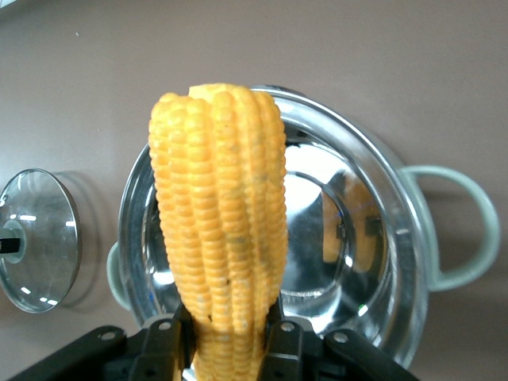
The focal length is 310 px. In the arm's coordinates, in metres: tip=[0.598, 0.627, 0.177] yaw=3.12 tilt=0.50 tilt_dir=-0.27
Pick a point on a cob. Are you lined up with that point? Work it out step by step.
Cob: pixel (223, 223)
Where the gripper would land: (321, 249)
Error right in the picture ≈ 0.026 m (measured in the arm's xy plane; from this camera angle, the point appears left of the landing spot)
Error up in the picture ≈ 0.049 m
Picture right, in the arm's axes = (cos(yaw), sin(yaw)) = (cos(3.12), sin(3.12)) = (-1.000, 0.022)
Picture up, in the arm's axes = (-sin(yaw), cos(yaw)) = (-0.022, -1.000)
Move = error right × picture right + error up × picture up = 0.026 × (-1.000, 0.022) + 0.049 × (-0.022, -1.000) = (-0.027, -0.048) m
New position = tip + move = (0.598, 0.627) + (-0.027, -0.048) = (0.571, 0.579) m
Length of the move = √((-0.027)² + (-0.048)²) = 0.055 m
Lined up (within 0.02 m)? 0.055 ≥ 0.02, so no
